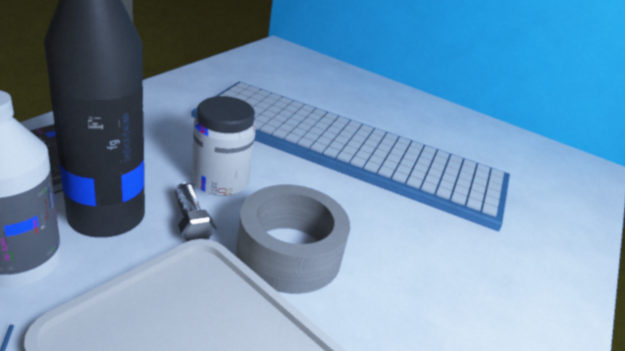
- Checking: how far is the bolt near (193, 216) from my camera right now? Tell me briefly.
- Close to 48.7 centimeters.
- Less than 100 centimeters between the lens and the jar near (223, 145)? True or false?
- True
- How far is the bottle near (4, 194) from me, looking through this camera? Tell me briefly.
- 37.1 centimeters, roughly.
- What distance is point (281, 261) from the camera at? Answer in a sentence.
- Its depth is about 44.6 centimeters.
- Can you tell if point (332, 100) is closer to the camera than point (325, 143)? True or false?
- False
